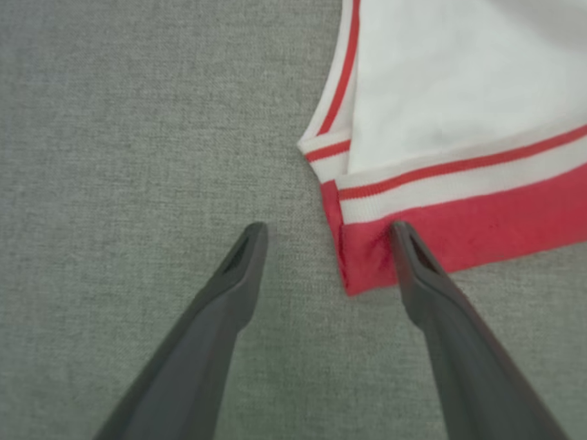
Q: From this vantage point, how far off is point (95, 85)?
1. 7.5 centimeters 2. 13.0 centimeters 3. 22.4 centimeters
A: 2
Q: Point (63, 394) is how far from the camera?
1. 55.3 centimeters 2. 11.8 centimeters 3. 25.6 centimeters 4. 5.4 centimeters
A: 2
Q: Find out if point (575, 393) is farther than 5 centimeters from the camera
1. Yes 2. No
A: 1
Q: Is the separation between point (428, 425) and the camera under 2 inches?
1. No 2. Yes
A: 1
